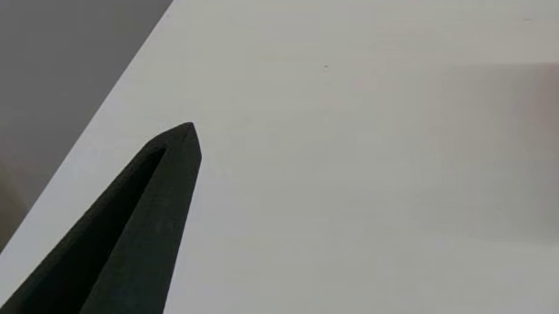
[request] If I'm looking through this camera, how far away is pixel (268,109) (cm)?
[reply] 48.6 centimetres.
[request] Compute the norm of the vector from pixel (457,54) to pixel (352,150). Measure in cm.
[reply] 16.7 centimetres.
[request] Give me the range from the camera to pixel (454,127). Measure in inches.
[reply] 17.6 inches.
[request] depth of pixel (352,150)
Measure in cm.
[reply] 43.9 centimetres.
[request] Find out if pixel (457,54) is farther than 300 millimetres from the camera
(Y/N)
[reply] Y.
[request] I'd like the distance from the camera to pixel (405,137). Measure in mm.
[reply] 443 millimetres.
